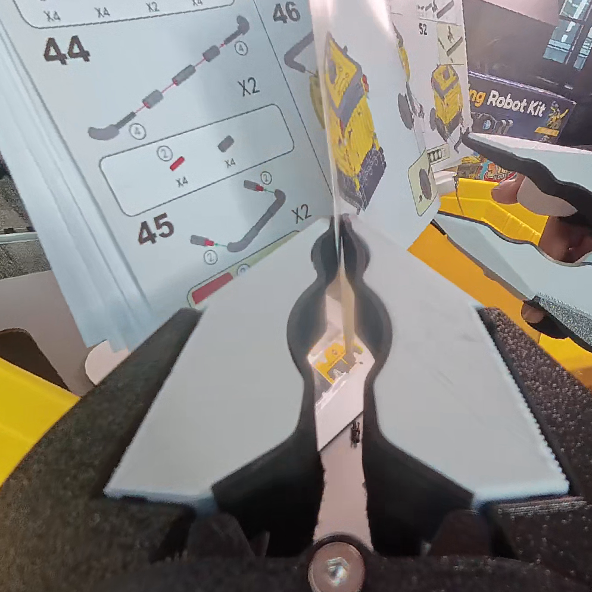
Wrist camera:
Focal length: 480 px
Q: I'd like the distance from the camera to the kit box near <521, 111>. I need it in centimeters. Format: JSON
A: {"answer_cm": 60.7}
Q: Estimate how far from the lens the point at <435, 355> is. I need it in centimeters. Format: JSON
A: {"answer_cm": 8.4}
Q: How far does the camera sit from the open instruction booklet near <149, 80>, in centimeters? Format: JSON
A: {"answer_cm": 15.6}
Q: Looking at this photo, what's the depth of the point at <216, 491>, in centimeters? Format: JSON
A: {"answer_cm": 6.7}
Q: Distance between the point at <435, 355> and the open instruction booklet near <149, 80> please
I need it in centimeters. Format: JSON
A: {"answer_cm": 12.8}
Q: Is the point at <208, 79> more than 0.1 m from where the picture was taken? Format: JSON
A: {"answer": true}
